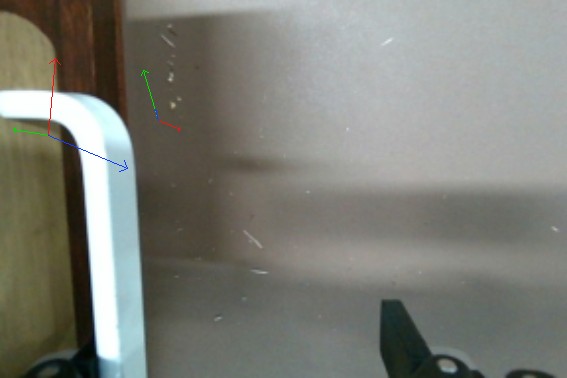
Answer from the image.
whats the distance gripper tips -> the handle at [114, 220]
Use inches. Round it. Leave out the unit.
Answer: 3
